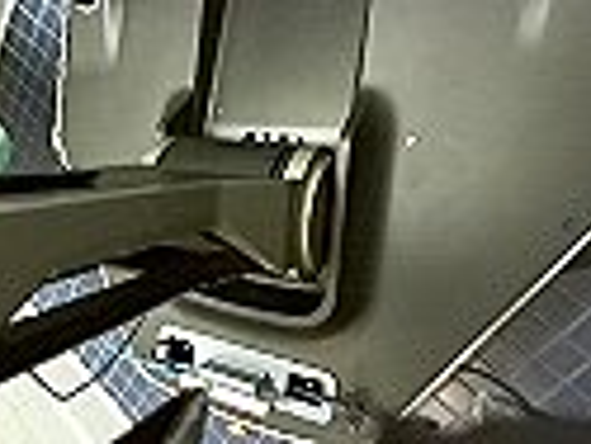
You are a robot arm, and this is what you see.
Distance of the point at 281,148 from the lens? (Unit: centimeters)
37.1 centimeters.
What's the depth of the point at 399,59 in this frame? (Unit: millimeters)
The point at 399,59 sits about 388 millimeters away.
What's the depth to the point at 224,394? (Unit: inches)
That's 18.1 inches.
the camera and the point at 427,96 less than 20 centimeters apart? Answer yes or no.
No
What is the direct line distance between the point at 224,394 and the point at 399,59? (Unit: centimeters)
Looks like 39.5 centimeters.
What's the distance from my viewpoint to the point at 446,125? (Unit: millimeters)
Its depth is about 376 millimeters.
